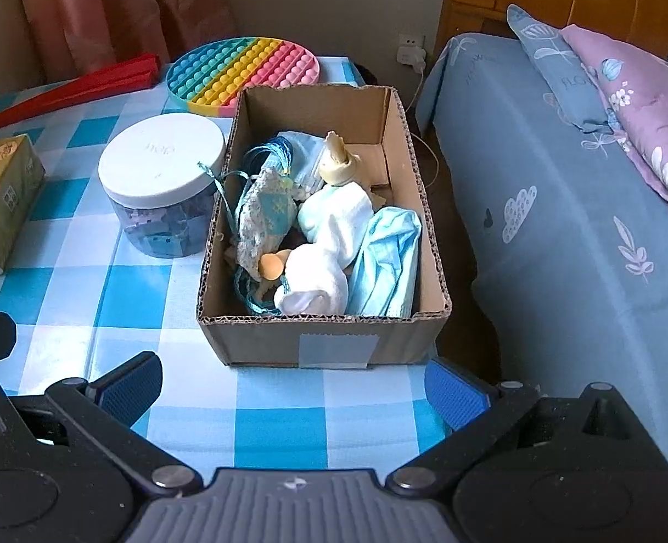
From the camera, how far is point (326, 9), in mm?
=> 1027
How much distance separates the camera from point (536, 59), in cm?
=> 79.9
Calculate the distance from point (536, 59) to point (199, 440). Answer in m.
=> 1.014
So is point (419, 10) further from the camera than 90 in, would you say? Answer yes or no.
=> No.
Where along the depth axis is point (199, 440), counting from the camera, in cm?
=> 22.6
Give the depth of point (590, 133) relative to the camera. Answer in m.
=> 0.681
